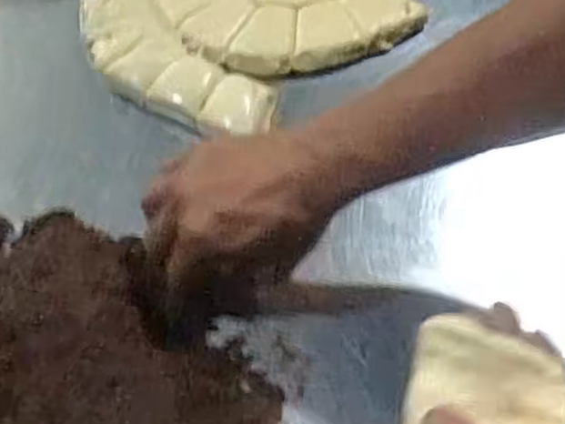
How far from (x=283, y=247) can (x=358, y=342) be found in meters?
0.091

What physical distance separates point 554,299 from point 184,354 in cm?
22.0

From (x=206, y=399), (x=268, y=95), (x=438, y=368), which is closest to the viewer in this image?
(x=438, y=368)

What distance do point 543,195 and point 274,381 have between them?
0.206 m

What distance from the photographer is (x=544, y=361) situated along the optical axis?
12.30 inches

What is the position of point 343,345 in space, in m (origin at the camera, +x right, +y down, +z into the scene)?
(0.036, 0.077, 0.424)

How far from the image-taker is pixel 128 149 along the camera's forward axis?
0.504 metres

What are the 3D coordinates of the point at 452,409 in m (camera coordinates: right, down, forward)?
(0.072, 0.082, 0.306)

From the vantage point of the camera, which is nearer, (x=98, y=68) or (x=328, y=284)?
(x=328, y=284)

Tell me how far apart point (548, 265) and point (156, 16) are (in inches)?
13.28

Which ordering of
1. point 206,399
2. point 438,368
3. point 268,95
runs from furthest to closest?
1. point 268,95
2. point 206,399
3. point 438,368

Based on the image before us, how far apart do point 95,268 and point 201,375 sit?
0.090 meters

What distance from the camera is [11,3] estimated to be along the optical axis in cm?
58.3

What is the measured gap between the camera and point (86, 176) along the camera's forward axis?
49.4 cm

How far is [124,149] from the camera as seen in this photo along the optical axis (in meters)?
0.505

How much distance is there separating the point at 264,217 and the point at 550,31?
163 millimetres

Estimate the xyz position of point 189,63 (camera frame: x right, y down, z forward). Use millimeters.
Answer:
(-69, -111, 517)

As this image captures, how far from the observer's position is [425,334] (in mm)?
325

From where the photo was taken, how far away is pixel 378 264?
0.440 metres

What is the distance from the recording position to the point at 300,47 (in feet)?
1.688

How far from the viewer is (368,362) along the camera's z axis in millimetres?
418

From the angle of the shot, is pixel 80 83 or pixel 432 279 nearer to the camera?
pixel 432 279

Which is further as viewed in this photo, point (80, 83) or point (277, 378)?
point (80, 83)
